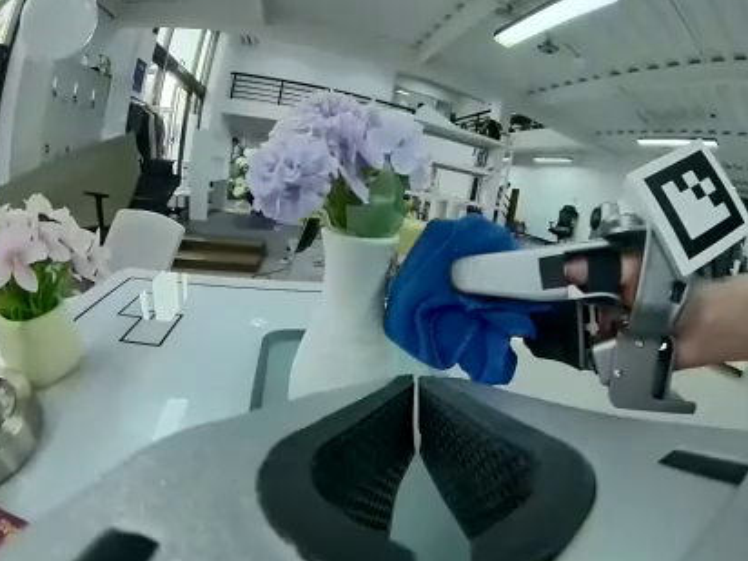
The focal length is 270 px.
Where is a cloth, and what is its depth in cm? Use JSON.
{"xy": [451, 295], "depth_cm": 18.4}
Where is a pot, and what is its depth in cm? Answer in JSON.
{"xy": [345, 311], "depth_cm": 20.2}
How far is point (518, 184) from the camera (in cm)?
543.3
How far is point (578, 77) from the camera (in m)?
2.86
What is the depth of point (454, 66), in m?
3.26
